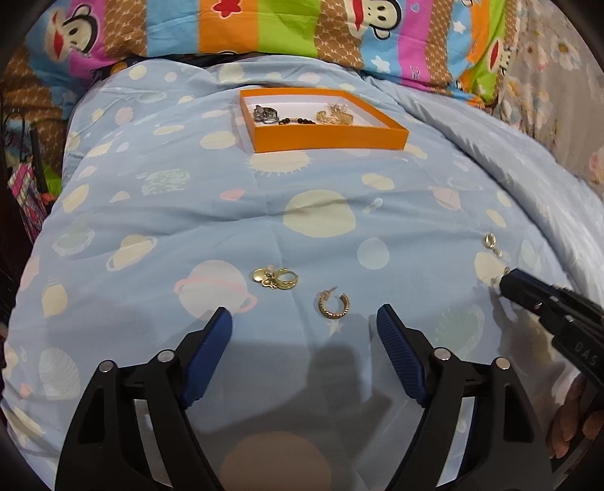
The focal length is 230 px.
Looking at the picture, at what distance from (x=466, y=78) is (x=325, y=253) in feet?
3.51

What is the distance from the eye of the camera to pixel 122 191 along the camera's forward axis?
181 mm

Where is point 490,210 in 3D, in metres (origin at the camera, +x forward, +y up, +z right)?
(0.218, 0.044, 0.235)

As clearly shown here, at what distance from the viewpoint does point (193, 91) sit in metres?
0.38

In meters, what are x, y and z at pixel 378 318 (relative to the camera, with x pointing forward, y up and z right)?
(0.113, -0.039, 0.040)

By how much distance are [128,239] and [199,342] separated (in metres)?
0.12

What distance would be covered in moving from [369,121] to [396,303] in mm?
320

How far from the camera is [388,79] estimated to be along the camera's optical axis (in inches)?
21.19

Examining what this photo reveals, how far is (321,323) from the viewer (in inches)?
4.83

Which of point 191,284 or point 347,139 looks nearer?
point 191,284

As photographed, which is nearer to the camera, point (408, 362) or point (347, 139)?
point (408, 362)

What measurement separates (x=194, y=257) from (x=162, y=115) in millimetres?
343

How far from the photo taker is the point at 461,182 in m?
0.25

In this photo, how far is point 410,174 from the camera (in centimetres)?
23.5

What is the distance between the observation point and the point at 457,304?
13.3 cm

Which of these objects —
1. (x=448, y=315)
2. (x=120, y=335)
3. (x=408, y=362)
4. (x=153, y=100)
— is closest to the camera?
(x=408, y=362)

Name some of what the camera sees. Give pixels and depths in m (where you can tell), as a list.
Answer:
- pearl drop (493, 243): 0.175 m
- orange box (328, 139): 0.244 m
- gold hoop earring (333, 306)

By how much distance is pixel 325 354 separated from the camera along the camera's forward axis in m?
0.11
